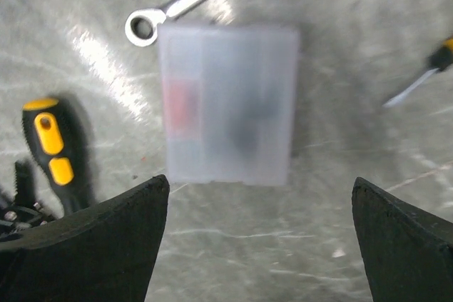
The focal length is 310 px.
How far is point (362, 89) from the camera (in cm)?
24.1
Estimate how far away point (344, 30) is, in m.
0.22
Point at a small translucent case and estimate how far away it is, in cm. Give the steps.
Pixel: (227, 103)
Opposite edges: (223, 180), (229, 26)
Size in the image = √((229 − 223)² + (180 − 26)²) = 154 px
Physical size ≈ 10.1 cm
Depth = focal length × physical size / size in the image = 310 × 10.1 / 154 = 20.3 cm
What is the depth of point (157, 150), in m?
0.25
